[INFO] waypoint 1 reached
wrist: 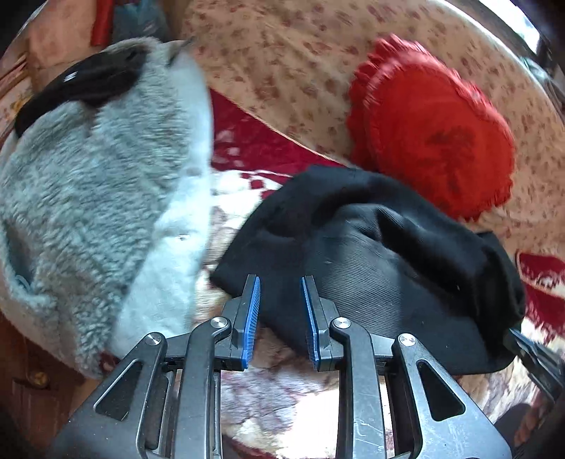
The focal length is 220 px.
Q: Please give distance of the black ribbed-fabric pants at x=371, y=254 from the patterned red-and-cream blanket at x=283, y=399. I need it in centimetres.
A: 16.6
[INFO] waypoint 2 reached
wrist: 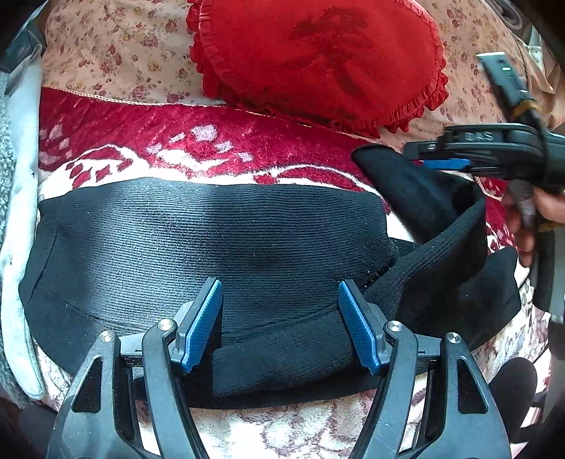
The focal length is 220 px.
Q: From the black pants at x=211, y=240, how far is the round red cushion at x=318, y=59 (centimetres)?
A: 25.0
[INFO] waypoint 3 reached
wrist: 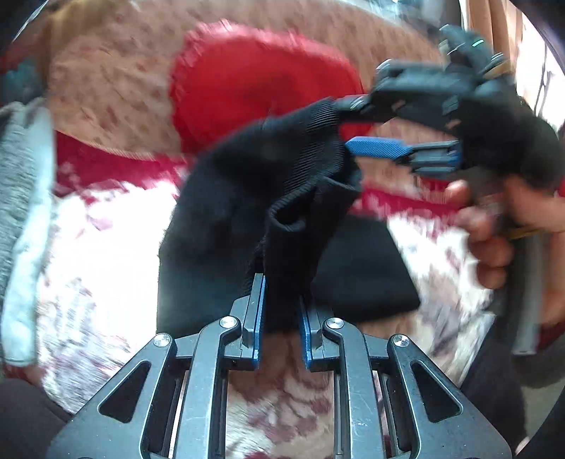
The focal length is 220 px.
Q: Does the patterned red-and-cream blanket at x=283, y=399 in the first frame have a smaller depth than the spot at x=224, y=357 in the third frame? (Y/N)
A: N
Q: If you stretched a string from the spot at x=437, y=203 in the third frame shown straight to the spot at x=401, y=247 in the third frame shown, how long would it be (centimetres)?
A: 28.6
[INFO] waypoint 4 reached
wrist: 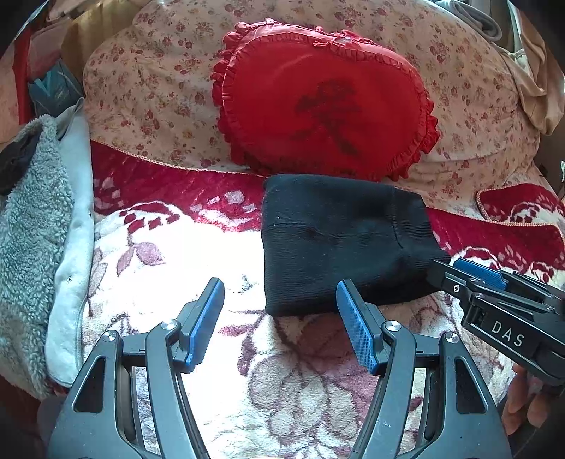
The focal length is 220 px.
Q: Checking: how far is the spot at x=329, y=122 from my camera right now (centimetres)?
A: 30.2
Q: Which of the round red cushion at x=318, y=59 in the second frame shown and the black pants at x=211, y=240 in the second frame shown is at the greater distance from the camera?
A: round red cushion
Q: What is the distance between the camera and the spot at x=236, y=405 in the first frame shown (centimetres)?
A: 14.7
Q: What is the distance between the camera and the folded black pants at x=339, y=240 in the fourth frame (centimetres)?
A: 19.5
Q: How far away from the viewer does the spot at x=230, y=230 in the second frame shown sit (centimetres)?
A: 12.5
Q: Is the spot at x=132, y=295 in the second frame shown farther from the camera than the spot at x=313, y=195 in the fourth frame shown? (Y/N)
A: N
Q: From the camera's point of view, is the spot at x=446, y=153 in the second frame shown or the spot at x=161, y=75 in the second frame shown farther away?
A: spot at x=161, y=75 in the second frame shown
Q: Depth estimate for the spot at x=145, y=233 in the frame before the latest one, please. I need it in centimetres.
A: 21.0
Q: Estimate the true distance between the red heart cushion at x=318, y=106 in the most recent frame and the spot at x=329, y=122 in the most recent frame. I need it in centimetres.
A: 3.0
